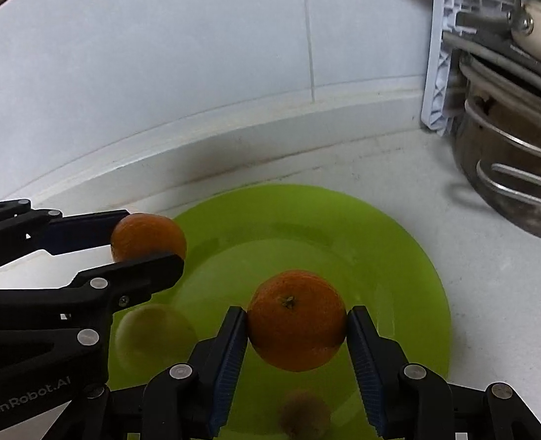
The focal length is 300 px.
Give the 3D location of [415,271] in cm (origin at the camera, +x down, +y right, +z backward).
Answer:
(3.2, 9.0, -17.3)

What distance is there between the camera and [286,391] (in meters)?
0.15

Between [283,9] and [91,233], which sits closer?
[91,233]

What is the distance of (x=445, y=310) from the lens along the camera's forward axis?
5.84 inches

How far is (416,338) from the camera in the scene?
0.15 metres

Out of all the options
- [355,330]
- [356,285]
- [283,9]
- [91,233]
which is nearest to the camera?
[355,330]

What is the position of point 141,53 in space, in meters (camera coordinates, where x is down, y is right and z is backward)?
(-0.140, -0.112, -0.214)

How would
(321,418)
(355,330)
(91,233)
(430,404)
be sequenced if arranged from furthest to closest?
(91,233) → (321,418) → (355,330) → (430,404)

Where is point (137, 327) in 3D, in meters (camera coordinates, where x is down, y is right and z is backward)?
(0.055, -0.070, -0.141)

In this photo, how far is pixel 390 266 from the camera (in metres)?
0.18

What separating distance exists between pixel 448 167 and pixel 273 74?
192mm

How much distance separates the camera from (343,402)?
0.448ft

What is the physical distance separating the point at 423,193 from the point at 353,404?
0.615 ft

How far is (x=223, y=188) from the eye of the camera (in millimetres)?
286

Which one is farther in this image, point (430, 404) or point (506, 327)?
point (506, 327)

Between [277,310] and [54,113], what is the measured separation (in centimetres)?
27.3

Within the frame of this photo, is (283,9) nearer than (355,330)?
No

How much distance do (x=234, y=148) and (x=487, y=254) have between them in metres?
0.24

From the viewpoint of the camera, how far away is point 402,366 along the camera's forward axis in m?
0.08

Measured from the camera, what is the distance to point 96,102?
0.756ft

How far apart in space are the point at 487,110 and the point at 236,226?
21.7 centimetres

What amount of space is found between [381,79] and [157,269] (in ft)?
0.92

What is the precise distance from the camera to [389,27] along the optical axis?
0.24 metres
